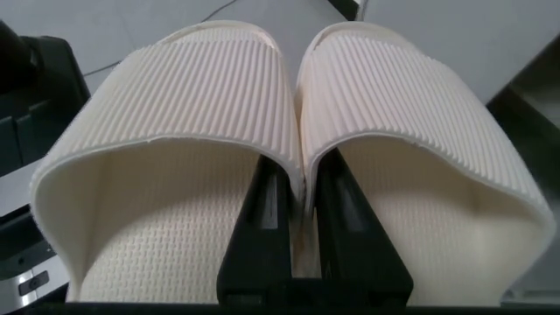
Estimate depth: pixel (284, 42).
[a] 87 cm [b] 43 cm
a
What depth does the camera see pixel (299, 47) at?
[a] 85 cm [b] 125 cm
a
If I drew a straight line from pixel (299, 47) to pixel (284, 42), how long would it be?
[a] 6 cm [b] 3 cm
a
